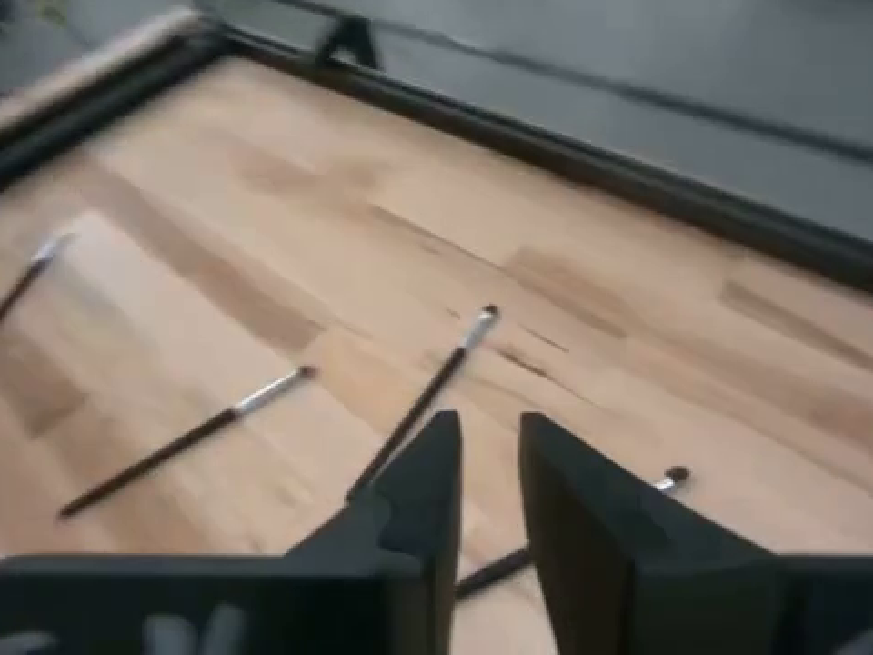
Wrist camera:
<question>Along the line the hand is pointing, how far ahead of the fingertips does the thin dark handle @ (x=226, y=415) lie (millimeters)? Reply in plain English.</question>
<answer>Around 200 millimetres forward.</answer>
<question>Is it a move to the right to line the TCP up with the thin dark handle @ (x=226, y=415)?</question>
<answer>no</answer>
